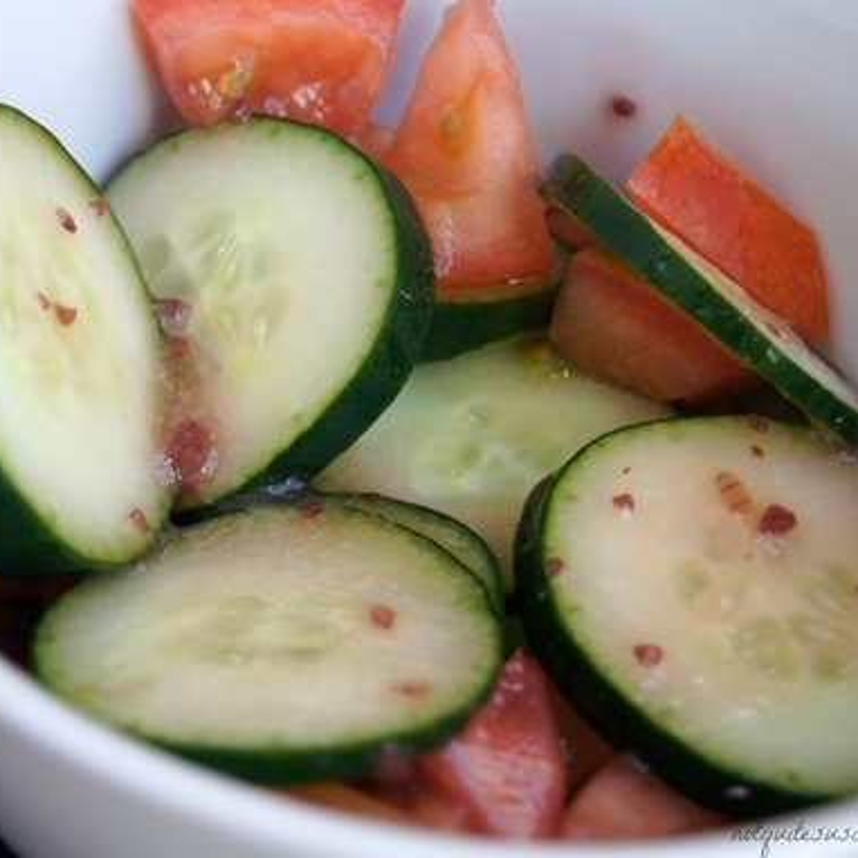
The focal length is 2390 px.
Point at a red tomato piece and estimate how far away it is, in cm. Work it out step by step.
Position in the image: (733, 225)
Endpoints: (652, 149), (829, 317)
Span in the image = sqrt((829 - 652)**2 + (317 - 149)**2) = 244 px
True span ~ 2.7 cm
Depth = focal length * true span / span in the image = 2390 * 2.7 / 244 = 26.4 cm
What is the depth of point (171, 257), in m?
0.245
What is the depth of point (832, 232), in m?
0.265
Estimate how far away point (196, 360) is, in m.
0.240
